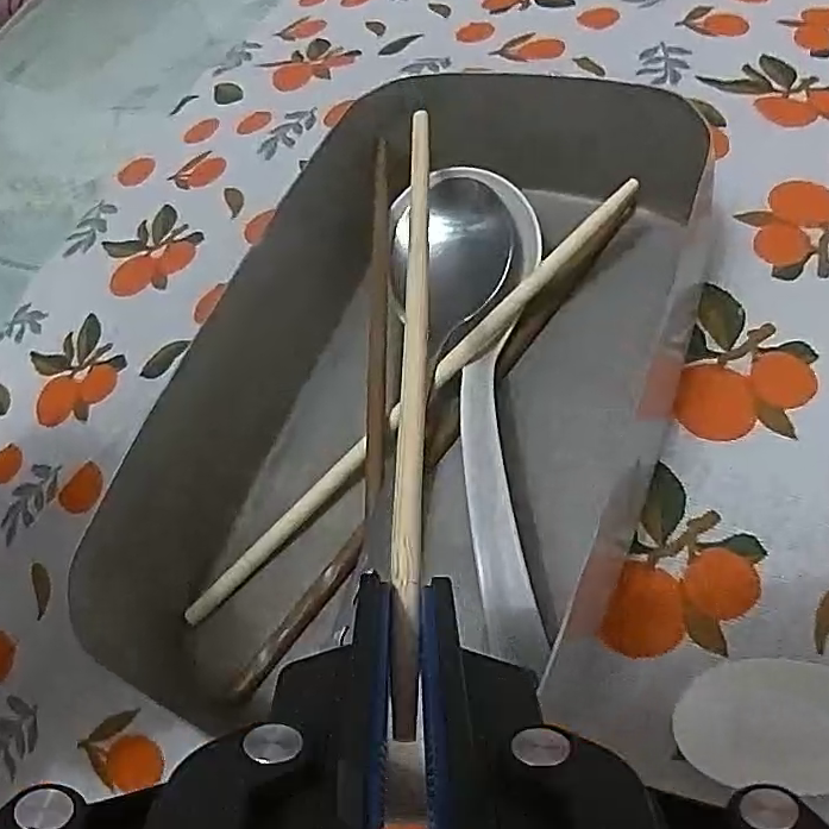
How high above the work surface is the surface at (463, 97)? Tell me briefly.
It's 48 millimetres up.
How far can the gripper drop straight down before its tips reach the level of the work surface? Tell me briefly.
The tips are 65 millimetres up.
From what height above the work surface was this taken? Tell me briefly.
The camera is at 188 millimetres.
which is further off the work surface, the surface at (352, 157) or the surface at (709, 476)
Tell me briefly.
It's the surface at (352, 157).
